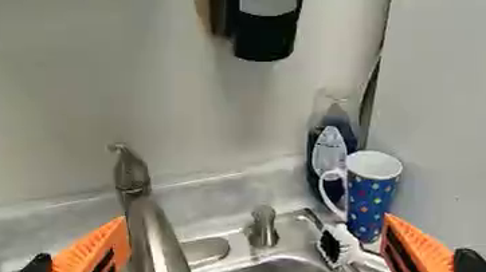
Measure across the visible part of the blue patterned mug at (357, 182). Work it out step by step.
Physical size ≈ 12.7 cm
Endpoints: (345, 220), (368, 150)
Size in the image = √((368 − 345)² + (220 − 150)²) = 74 px
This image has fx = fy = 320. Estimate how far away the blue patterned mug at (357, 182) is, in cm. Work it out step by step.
Depth = focal length × physical size / size in the image = 320 × 12.7 / 74 = 54.9 cm
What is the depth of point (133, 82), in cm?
49.6
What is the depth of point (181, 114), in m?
0.542
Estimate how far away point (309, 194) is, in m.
0.663
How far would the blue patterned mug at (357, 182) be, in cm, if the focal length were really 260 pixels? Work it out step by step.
Depth = focal length × physical size / size in the image = 260 × 12.7 / 74 = 44.6 cm
